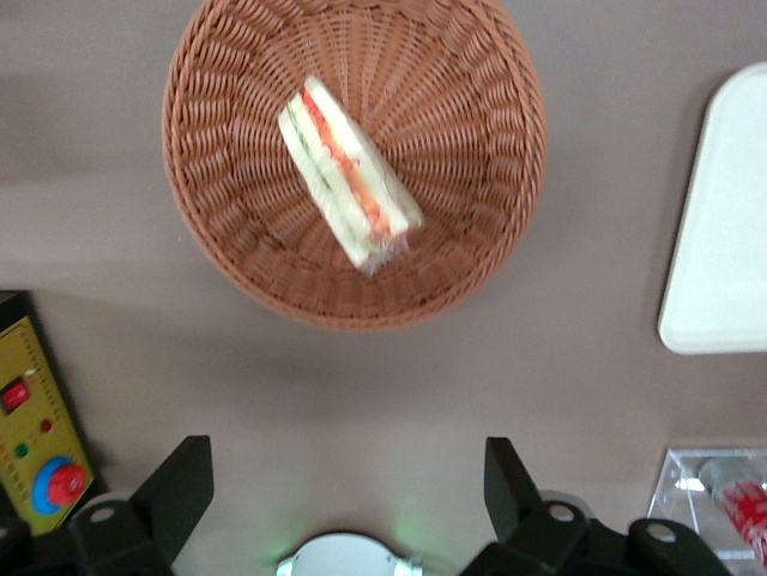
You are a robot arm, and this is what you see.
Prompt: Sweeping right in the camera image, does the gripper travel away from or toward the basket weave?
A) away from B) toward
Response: B

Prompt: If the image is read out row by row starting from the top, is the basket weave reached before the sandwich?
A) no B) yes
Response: B

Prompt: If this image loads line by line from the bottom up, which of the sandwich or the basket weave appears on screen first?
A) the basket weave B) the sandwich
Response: B

